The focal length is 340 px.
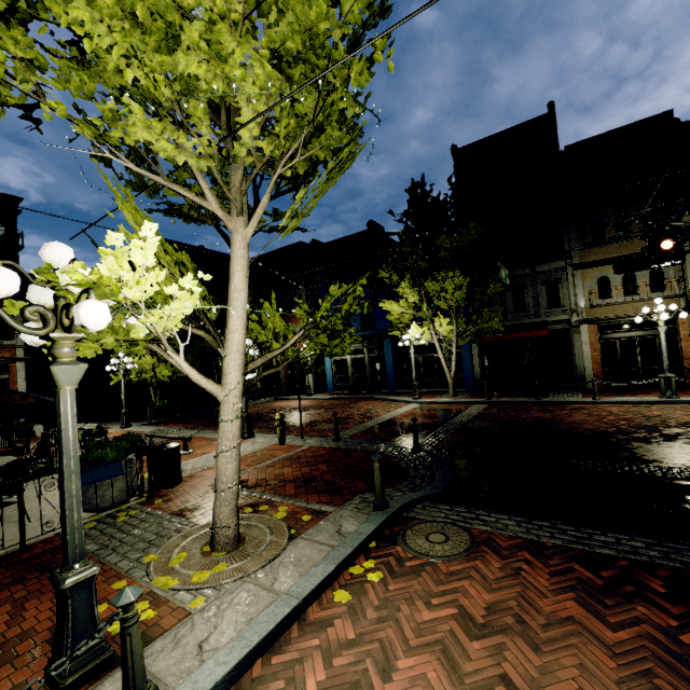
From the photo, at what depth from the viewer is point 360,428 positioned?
1255cm

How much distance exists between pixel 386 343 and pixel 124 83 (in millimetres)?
20299

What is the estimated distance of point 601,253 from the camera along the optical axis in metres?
17.1

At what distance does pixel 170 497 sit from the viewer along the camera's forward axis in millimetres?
6938

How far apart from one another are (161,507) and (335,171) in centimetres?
659

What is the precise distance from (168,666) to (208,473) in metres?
5.69

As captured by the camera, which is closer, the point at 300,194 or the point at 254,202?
the point at 300,194

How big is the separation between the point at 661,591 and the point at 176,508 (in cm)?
694

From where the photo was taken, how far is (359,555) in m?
4.53

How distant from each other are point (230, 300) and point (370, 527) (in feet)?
12.4

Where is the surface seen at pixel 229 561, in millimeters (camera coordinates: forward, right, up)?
(4398, -1478, -2756)

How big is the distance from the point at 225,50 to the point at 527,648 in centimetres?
595

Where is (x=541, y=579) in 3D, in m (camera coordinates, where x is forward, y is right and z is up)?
(3.78, 2.16, -2.57)

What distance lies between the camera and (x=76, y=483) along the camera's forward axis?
117 inches

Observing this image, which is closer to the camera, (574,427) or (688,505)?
(688,505)

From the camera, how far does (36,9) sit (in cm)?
271

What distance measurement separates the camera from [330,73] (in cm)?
339

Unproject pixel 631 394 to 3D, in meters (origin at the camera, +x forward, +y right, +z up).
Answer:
(14.27, 11.84, -2.03)

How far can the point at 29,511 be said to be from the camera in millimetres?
6758

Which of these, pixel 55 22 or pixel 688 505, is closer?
pixel 55 22

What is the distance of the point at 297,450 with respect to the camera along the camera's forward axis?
972 cm

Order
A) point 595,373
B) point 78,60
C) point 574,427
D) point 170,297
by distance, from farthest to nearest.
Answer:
1. point 595,373
2. point 574,427
3. point 170,297
4. point 78,60

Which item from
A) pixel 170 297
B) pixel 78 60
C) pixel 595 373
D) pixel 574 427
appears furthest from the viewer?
pixel 595 373
